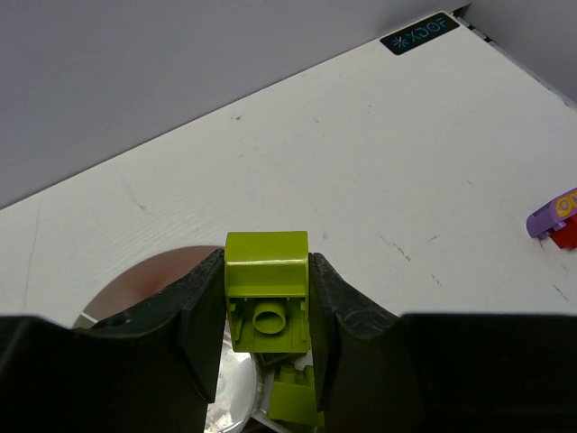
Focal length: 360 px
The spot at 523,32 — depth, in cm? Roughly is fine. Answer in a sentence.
Relative to the camera, the spot at 523,32 sits at a depth of 44 centimetres.
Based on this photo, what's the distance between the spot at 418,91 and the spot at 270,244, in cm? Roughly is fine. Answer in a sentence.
The segment joining the spot at 418,91 and the spot at 270,244 has a length of 34 centimetres.
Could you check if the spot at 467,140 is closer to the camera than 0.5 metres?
yes
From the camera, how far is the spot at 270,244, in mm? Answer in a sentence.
The spot at 270,244 sits 135 millimetres from the camera.
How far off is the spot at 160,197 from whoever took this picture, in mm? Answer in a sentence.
The estimated depth of the spot at 160,197 from the camera is 327 millimetres.
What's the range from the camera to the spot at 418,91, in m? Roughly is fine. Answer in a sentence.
The camera sees the spot at 418,91 at a depth of 0.39 metres.
